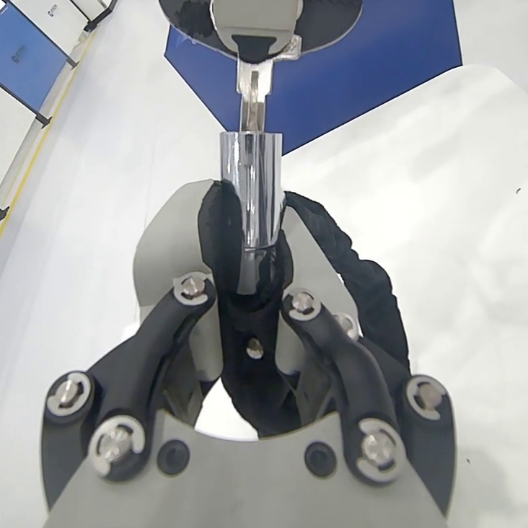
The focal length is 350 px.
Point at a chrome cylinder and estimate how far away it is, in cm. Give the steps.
Location: (252, 157)
Edge pixels: (250, 131), (254, 291)
Span in pixels = √((254 - 250)² + (291 - 131)²) = 160 px
Physical span ≈ 5.0 cm
Depth = focal length · physical span / span in pixels = 350 · 5.0 / 160 = 10.9 cm
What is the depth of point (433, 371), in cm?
30.8
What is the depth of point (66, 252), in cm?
207.6
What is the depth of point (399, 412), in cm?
6.9
